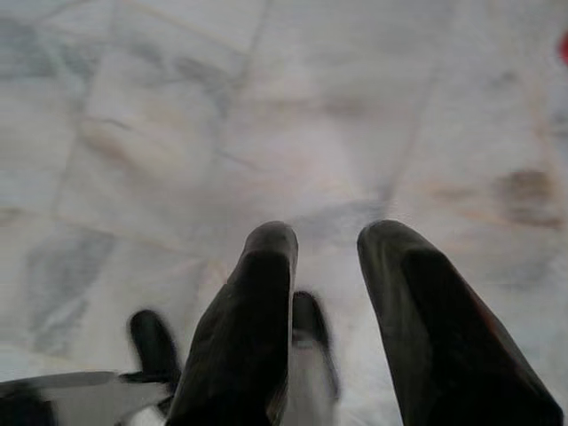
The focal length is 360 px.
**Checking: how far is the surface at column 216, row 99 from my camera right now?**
Measured from the camera, the surface at column 216, row 99 is 64.8 cm away.

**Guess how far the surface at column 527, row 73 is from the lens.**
From the viewpoint of this photo, the surface at column 527, row 73 is 58.4 cm away.

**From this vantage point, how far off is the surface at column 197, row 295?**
The camera is separated from the surface at column 197, row 295 by 62.7 cm.

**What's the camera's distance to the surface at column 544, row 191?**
The image puts the surface at column 544, row 191 at a depth of 57.2 cm.

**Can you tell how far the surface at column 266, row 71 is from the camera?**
The surface at column 266, row 71 sits 64.0 cm from the camera.

